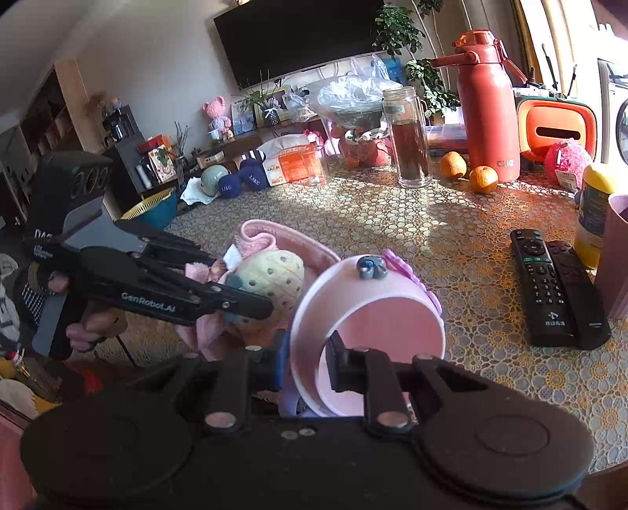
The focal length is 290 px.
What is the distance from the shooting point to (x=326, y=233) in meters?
0.439

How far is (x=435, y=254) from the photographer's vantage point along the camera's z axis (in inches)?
12.84

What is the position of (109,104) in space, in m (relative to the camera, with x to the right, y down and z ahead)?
(-2.108, -1.725, 2.194)

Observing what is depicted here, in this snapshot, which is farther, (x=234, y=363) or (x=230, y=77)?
(x=230, y=77)

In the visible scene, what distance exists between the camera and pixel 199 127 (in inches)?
89.20

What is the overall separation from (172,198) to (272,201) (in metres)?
0.324

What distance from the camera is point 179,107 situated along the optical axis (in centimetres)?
218.2

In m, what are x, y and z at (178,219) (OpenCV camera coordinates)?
(-0.365, -0.137, 0.757)

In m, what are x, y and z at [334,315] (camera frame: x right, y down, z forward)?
(0.012, 0.021, 0.131)

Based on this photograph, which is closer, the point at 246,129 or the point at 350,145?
the point at 350,145

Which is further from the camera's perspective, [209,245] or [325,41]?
[325,41]

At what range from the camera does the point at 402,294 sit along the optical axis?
13.6 cm

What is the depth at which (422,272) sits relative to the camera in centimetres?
30.9

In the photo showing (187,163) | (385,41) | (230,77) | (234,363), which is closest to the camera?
(234,363)

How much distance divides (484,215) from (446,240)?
3.40 inches

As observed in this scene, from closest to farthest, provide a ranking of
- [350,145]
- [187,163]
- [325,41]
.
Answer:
1. [350,145]
2. [325,41]
3. [187,163]

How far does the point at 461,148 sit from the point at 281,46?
176.3 cm

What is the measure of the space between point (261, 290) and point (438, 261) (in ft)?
0.691

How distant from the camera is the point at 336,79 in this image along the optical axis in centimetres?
51.9

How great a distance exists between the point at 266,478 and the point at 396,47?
2.038m

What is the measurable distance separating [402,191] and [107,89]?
3327 millimetres

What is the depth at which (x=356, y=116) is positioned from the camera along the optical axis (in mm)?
557

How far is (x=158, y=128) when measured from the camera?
7.726 ft
